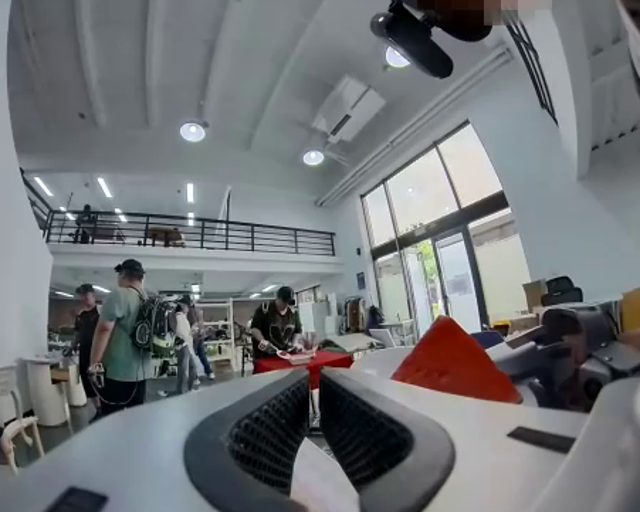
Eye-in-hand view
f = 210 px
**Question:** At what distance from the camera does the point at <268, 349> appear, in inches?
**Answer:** 83.5

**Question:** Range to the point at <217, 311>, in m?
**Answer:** 5.015

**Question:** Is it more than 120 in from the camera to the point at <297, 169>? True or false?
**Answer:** True.

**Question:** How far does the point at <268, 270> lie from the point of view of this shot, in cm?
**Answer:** 531.9

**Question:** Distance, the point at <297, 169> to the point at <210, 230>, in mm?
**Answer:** 3479

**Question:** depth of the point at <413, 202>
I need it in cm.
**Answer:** 481.3

